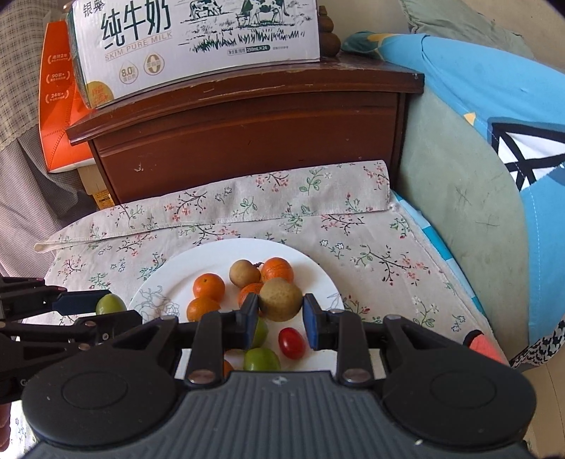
- Which one is deeper in the image, the oranges at (208, 287) or the milk carton at (198, 46)?
- Looks like the milk carton.
- Which has the larger depth value, the red tomato at (291, 343) or the brown round fruit at (281, 299)?
- The red tomato sits farther back.
- Tell me how far into the scene pixel (208, 384) sits, measured from the camera.
- Around 2.1 in.
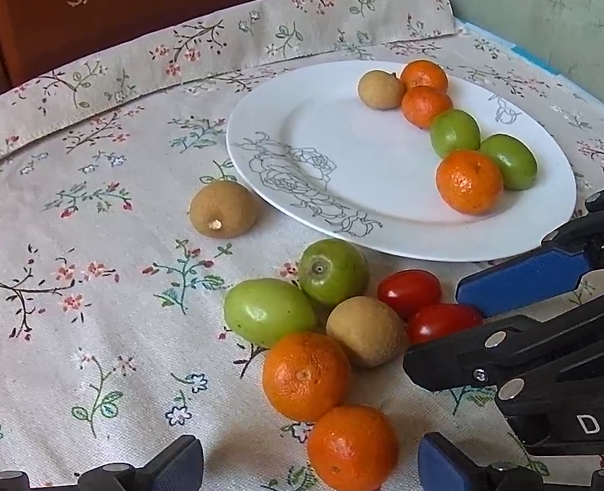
- Which one is deeper in the image, pixel (535, 395) or the white plate at (314, 135)?
- Looks like the white plate at (314, 135).
- Which has the larger depth value, pixel (106, 87) or pixel (460, 51)?
- Pixel (460, 51) sits farther back.
- Tell me how far into the scene pixel (90, 77) sits, measured from the camera.
- Around 12.3 in.
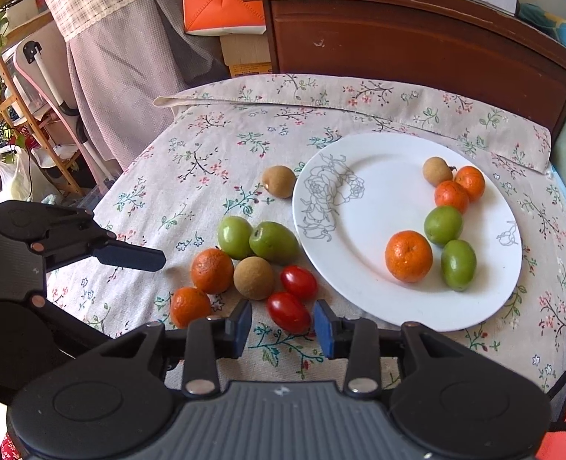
- Which one is deeper in the image, the white plate at (376, 213) or pixel (128, 160)?
- Looks like pixel (128, 160).
- Which has the larger depth value, pixel (253, 224) or pixel (461, 137)?
- Pixel (461, 137) sits farther back.
- Tell me how far into the scene pixel (319, 278) sits, measured from the camera.
- Around 7.5 in.
